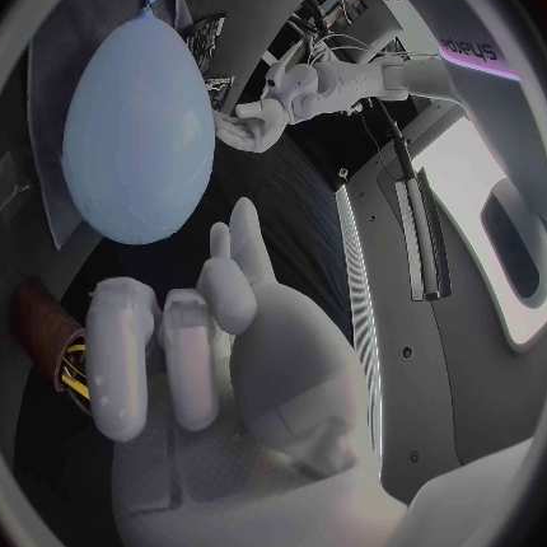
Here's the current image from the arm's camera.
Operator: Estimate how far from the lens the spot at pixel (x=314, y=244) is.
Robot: The depth is 162.6 cm.
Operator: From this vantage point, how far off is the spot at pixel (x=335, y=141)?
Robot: The camera is 234.3 cm from the spot at pixel (x=335, y=141).
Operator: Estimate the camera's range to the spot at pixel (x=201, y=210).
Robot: It's roughly 88.9 cm from the lens.
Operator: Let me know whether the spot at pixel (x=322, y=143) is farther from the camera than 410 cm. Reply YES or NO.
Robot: NO.
